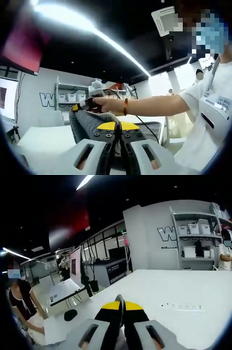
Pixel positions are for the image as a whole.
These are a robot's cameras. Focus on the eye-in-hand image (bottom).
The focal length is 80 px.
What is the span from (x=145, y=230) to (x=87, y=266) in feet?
7.71

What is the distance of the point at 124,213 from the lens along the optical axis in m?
2.37

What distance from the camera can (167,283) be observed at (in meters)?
0.50

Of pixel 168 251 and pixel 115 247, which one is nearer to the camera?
pixel 168 251

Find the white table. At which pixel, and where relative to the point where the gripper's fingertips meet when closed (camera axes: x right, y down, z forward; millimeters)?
(174, 288), offset (366, 99, 289)

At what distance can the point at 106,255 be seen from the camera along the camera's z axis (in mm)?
4450

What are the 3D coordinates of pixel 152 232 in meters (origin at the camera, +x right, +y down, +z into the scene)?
(1.005, -1.023, 2.046)

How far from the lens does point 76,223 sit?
1.005ft

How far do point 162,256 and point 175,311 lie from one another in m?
0.77

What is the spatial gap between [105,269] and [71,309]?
1769 mm

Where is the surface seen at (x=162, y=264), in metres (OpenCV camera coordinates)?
(0.549, -0.013, 0.884)

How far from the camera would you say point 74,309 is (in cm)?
38.0

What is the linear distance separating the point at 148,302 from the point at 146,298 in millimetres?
32

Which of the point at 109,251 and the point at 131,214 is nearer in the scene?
the point at 131,214

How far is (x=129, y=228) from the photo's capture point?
2420mm

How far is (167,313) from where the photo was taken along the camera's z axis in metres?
0.25

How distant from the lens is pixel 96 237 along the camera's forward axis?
4642 millimetres

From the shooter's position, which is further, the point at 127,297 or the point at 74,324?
the point at 127,297
